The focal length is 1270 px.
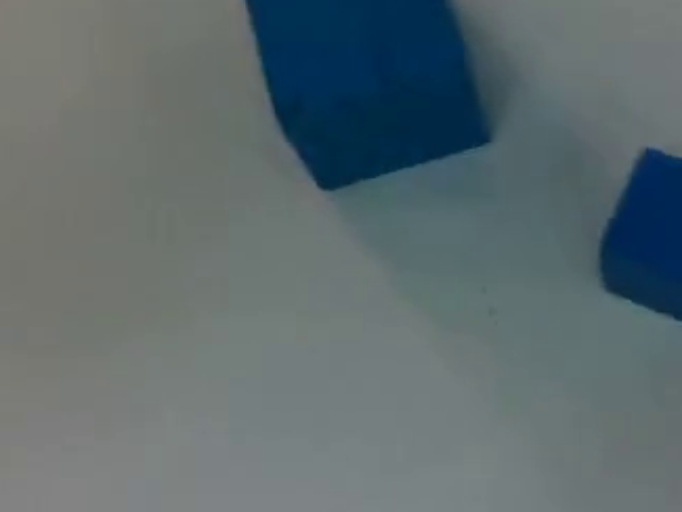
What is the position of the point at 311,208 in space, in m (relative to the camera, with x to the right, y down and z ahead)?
(-0.008, -0.013, 0.357)

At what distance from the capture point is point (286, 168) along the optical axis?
0.363 meters

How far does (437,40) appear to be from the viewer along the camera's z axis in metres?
0.312

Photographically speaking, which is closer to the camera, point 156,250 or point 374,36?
point 374,36

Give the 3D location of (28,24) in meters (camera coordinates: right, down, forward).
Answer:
(-0.095, -0.071, 0.398)

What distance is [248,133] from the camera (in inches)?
14.55

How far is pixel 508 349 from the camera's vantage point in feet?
1.088

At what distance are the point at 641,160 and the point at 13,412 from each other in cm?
18.1

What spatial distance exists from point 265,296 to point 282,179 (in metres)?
0.035

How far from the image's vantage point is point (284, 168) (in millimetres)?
363

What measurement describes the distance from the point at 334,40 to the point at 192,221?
75 millimetres

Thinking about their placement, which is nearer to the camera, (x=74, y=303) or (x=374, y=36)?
(x=374, y=36)

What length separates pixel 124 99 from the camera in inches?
15.04

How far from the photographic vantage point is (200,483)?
0.337 meters

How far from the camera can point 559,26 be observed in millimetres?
360

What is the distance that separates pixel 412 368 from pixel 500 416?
0.027m

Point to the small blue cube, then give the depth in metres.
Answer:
[680,236], 0.302 metres

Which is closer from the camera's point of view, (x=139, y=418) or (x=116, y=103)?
(x=139, y=418)
